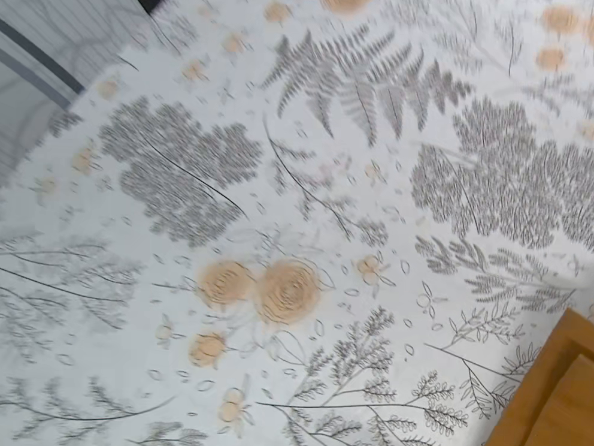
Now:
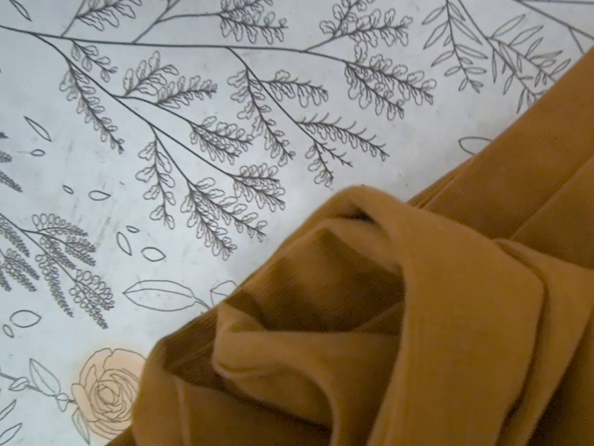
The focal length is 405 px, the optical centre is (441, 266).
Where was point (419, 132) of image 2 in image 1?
[461, 441]
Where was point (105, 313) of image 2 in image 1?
out of view
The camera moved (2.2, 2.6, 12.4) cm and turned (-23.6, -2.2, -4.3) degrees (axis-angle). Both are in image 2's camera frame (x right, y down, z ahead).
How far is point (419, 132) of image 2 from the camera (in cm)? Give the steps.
Same point in image 1: (461, 441)
Lens distortion: small, but non-square pixels can throw off triangulation
Depth ≈ 10.0 cm
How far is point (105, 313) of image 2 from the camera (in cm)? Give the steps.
Same point in image 1: out of view, so can't triangulate
Depth ≈ 10.7 cm
